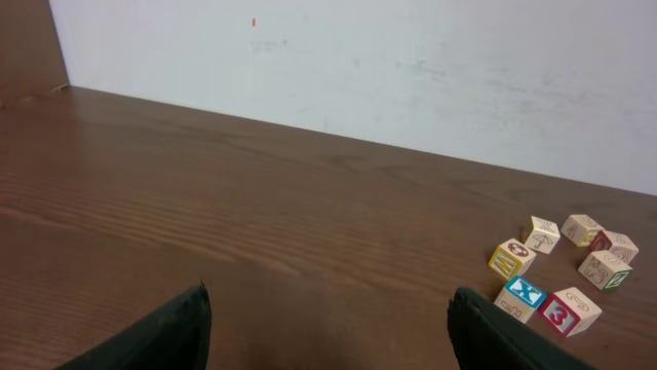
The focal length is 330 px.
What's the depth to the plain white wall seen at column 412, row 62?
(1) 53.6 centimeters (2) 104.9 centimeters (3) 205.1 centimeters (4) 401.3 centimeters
1
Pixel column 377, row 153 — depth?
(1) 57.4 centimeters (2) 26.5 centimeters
1
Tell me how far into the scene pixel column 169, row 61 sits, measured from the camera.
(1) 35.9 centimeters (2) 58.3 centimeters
2
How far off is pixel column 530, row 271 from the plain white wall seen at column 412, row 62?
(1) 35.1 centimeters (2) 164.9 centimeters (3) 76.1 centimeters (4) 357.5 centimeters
1
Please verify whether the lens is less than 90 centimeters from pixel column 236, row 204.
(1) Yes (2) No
1
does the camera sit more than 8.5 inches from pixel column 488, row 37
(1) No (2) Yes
2
